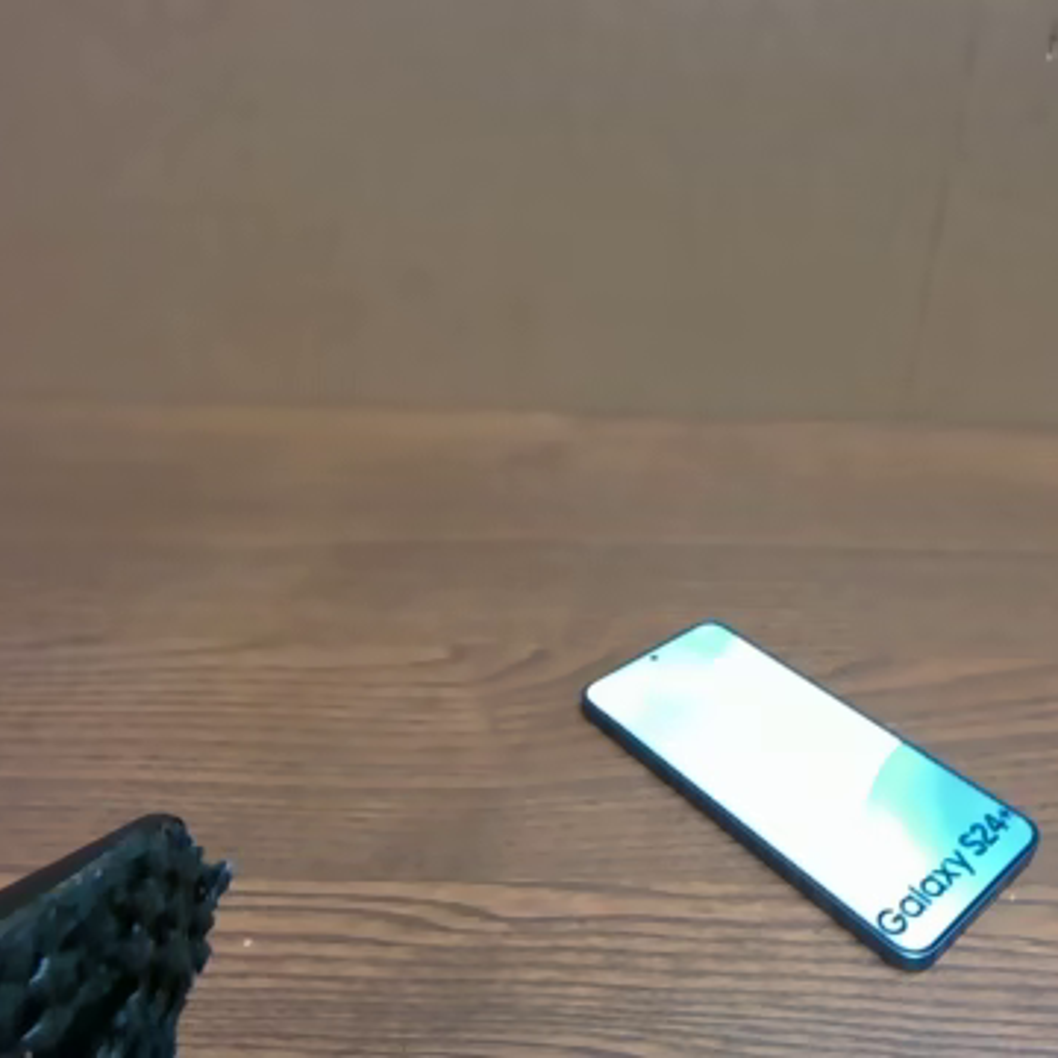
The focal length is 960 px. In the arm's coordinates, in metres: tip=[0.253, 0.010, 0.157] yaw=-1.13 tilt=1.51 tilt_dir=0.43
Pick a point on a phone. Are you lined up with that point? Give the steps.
Phone: pixel (865, 821)
Spot straight below the gripper: below the picture
Offset right in the picture ≈ 0.074 m
Offset up in the picture ≈ 0.161 m
Picture right, in the arm's axes = (cos(yaw), sin(yaw)) = (cos(-1.13), sin(-1.13)) = (0.427, -0.904)
Picture up, in the arm's axes = (-sin(yaw), cos(yaw)) = (0.904, 0.427)
Move = offset right × picture right + offset up × picture up = 0.074 × (0.427, -0.904) + 0.161 × (0.904, 0.427) = (0.177, 0.002) m
Goal = tip + move = (0.253, 0.010) + (0.177, 0.002) = (0.430, 0.012) m
Distance to move = √(0.177² + 0.002²) = 0.177 m
Lined up (within 0.02 m)? 0.177 ≥ 0.02, so no
